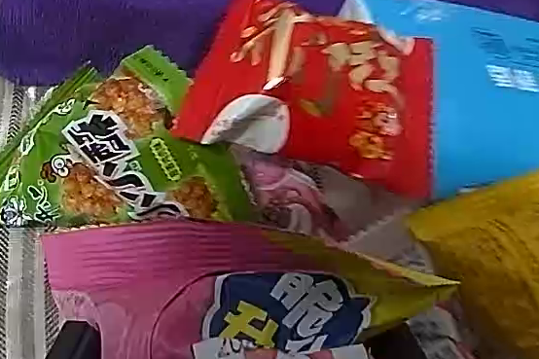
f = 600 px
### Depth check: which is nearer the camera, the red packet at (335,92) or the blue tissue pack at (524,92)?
red packet

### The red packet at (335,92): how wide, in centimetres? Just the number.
4.0

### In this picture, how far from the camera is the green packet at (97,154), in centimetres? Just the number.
16.0

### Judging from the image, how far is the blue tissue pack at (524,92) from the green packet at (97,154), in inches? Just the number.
5.6

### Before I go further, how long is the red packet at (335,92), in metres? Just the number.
0.068

